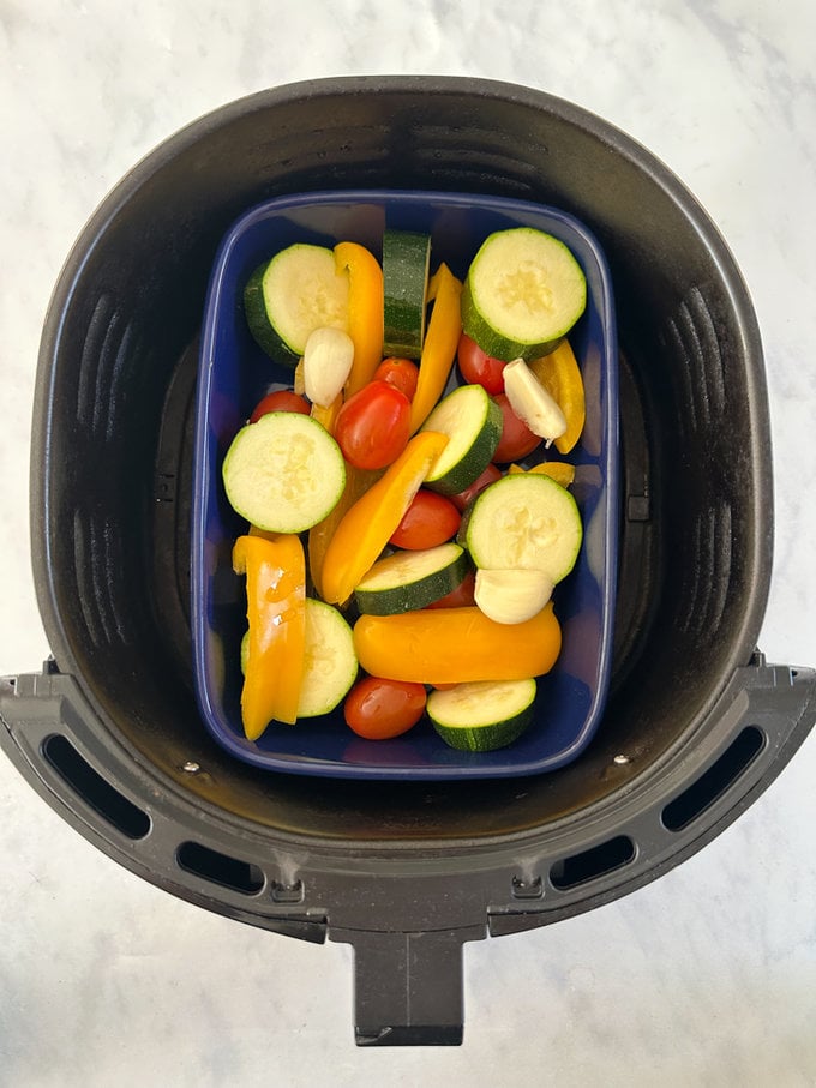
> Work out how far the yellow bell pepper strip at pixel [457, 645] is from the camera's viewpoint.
Approximately 52.0 centimetres.
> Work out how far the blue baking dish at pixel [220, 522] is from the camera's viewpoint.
Approximately 53.1 centimetres.
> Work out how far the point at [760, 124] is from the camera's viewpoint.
Approximately 59.4 centimetres.
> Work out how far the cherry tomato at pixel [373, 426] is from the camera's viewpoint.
Approximately 51.8 centimetres.
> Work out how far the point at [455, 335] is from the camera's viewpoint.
Approximately 54.6 centimetres.
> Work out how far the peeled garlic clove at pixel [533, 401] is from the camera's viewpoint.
Approximately 52.3 centimetres.
